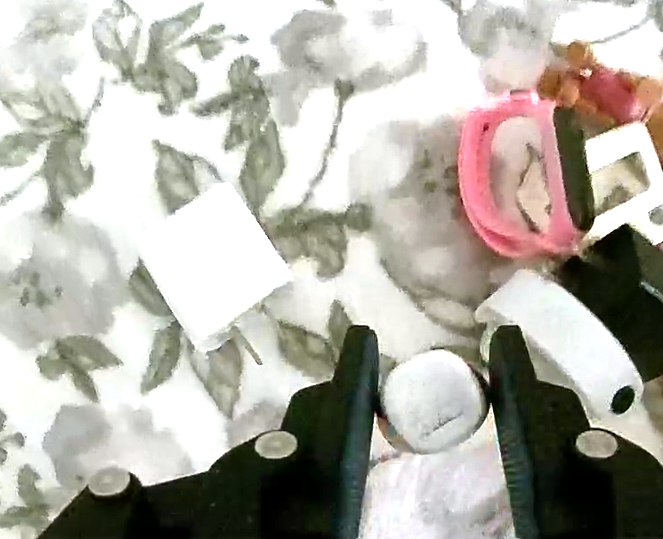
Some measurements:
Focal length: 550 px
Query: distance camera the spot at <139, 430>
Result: Depth: 190 mm.
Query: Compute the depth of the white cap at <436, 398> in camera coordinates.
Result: I'd say 107 mm.
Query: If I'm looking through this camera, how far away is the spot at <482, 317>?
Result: Looks like 180 mm.
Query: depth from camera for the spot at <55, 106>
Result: Depth: 219 mm.
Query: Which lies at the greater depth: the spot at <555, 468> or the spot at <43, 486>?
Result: The spot at <43, 486> sits farther back.
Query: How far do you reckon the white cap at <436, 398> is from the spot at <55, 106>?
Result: approx 209 mm
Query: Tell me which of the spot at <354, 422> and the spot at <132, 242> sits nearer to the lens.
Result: Going with the spot at <354, 422>.
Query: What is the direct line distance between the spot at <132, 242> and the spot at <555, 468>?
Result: Just about 175 mm.
